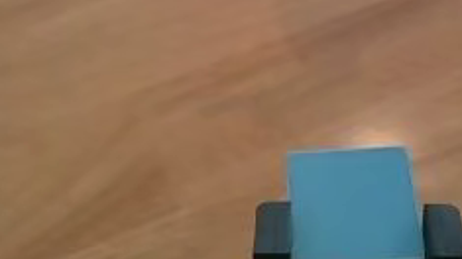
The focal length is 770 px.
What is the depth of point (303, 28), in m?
0.42
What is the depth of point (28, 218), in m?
0.35
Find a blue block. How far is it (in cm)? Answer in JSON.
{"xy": [354, 208], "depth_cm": 17.7}
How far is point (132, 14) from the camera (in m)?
0.44
